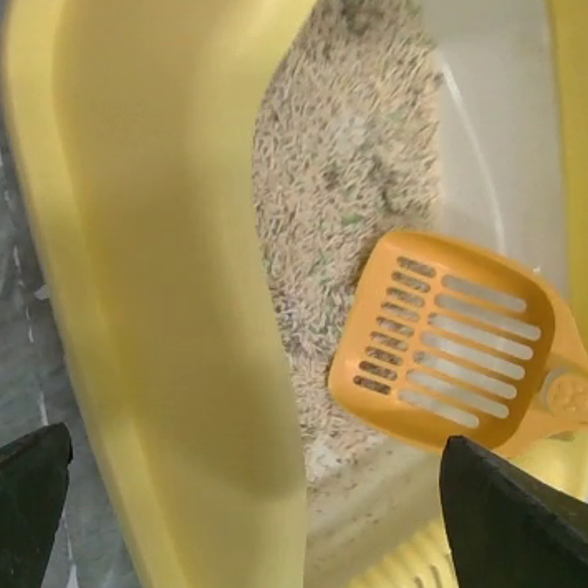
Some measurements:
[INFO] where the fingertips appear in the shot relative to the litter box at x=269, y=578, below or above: above
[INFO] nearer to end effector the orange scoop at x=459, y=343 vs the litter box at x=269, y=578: litter box
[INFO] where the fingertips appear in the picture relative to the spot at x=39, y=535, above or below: above
